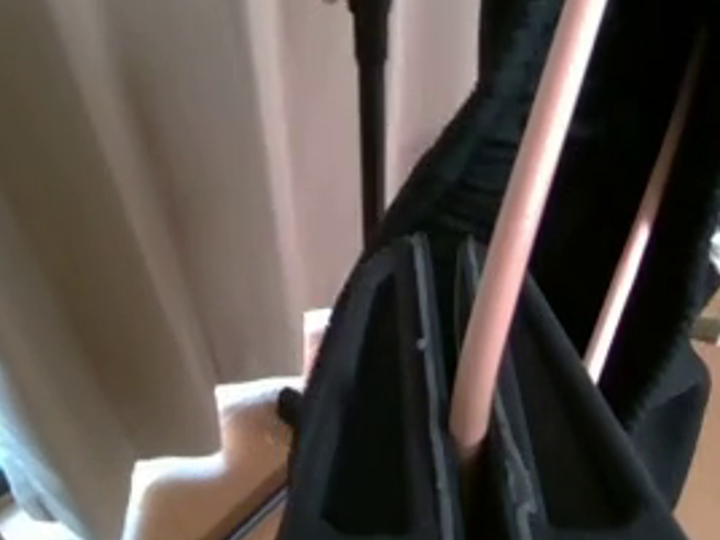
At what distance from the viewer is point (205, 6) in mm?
789

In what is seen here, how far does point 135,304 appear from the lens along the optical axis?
3.130 feet

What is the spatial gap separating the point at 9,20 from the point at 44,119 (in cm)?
9.2

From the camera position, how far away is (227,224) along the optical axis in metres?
0.975

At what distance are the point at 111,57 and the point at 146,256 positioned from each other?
0.736ft

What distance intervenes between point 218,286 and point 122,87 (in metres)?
0.316

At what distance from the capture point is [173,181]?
89.9cm

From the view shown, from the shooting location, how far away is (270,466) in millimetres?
1265

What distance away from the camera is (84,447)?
3.322 feet

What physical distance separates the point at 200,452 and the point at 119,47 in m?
0.616

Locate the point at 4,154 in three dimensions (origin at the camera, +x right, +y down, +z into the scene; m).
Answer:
(-0.306, -0.099, 0.757)

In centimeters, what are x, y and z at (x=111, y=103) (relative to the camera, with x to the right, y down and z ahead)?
(-22.3, -14.8, 79.1)

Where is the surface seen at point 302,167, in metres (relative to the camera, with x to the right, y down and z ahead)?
(-0.070, -0.121, 1.054)

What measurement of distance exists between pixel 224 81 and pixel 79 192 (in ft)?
0.565

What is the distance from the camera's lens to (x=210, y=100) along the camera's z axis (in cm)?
85.4

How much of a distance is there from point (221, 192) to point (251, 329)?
24.7 cm

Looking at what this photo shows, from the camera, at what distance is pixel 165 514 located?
4.015 feet

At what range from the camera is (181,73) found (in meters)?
0.819
